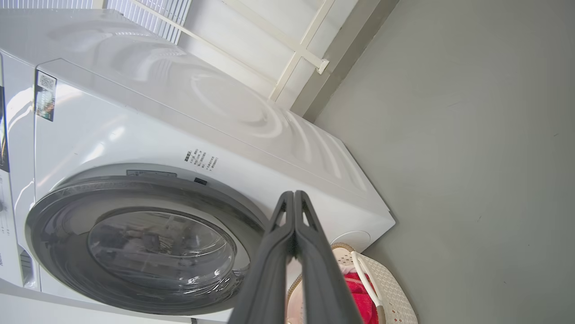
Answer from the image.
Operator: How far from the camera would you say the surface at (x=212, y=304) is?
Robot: 53.0 cm from the camera.
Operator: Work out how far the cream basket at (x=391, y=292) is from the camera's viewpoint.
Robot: About 39.7 cm.
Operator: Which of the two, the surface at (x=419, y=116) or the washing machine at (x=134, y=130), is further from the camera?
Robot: The farther one is the surface at (x=419, y=116).
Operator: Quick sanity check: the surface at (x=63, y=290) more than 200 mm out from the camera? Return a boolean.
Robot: True
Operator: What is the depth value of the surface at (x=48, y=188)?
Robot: I'd say 34.9 cm.
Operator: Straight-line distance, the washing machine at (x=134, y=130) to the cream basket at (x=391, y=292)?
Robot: It comes to 50.4 cm.
